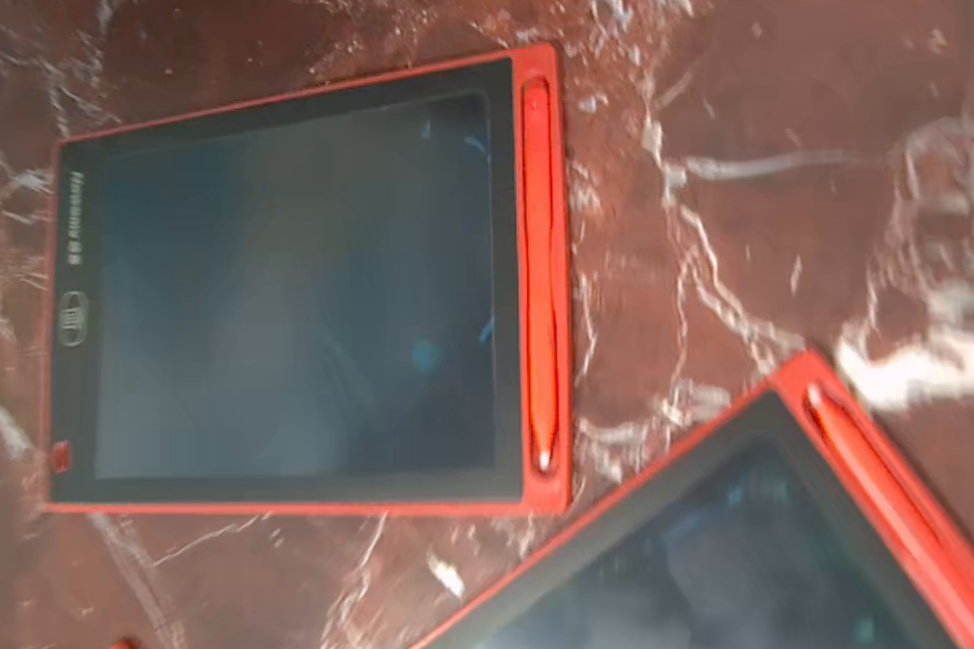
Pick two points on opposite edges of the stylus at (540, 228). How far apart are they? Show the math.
Physical size ~ 12.0 cm
Opposite edges: (536, 79), (547, 471)
Size in the image = sqrt((547 - 536)**2 + (471 - 79)**2) = 392 px
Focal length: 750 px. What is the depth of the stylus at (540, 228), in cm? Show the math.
Distance from the camera = focal length * physical size / size in the image = 750 * 12.0 / 392 = 23.0 cm
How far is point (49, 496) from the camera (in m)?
0.298
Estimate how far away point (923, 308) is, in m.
0.210
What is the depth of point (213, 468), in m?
0.275
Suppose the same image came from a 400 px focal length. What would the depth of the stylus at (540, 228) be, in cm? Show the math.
Distance from the camera = focal length * physical size / size in the image = 400 * 12.0 / 392 = 12.2 cm
